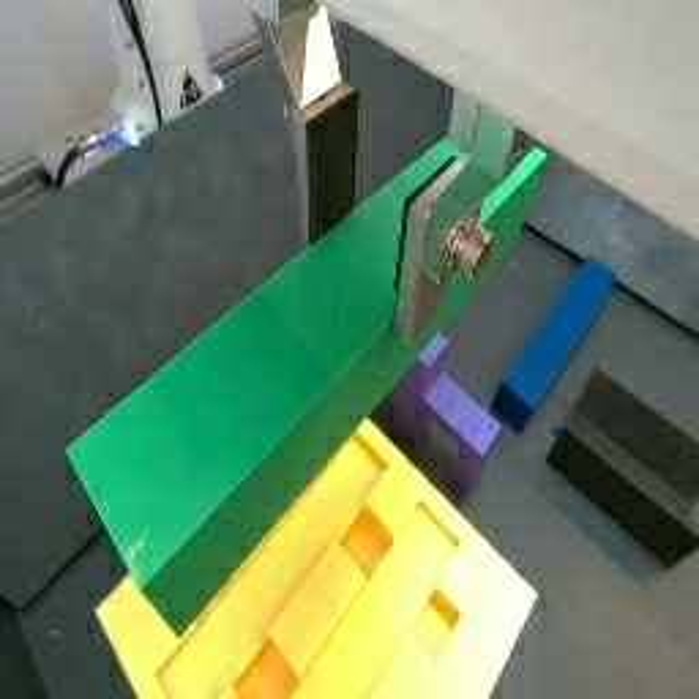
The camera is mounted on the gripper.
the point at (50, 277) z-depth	14.2 inches
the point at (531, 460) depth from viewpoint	16.7 inches
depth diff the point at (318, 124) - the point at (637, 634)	-8.0 inches
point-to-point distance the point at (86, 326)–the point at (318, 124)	12.7 inches
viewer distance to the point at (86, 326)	14.9 inches
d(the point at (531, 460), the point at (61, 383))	17.3 inches
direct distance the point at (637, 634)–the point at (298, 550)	11.1 inches
